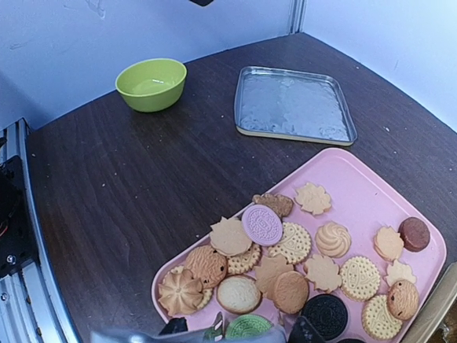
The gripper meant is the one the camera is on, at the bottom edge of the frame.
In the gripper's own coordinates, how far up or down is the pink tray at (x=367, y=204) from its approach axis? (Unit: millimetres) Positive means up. -56
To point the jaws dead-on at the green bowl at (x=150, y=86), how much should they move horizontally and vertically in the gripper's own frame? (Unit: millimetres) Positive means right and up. (-144, 77)
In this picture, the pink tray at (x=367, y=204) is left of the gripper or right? right
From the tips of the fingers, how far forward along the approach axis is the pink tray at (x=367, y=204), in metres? 0.209
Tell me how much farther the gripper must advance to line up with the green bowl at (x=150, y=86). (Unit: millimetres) 385
